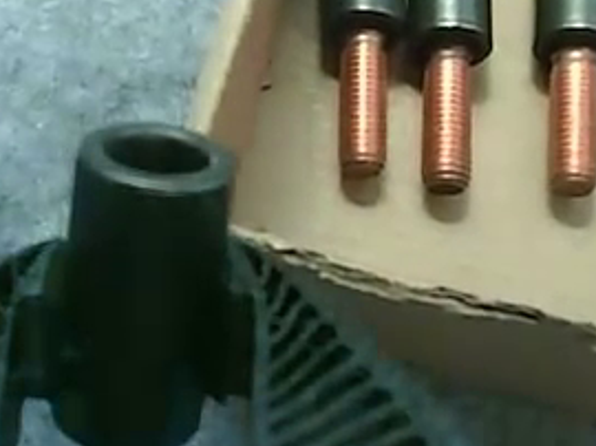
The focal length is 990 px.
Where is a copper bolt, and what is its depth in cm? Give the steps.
Position in the image: (365, 67)
Edge pixels: (363, 32), (363, 177)
Size in the image = 177 - 32 = 145 px
True size: about 3.1 cm
Distance = focal length * true size / size in the image = 990 * 3.1 / 145 = 21.2 cm
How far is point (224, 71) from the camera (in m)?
0.160
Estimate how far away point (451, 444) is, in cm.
8.9
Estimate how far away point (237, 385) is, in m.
0.113
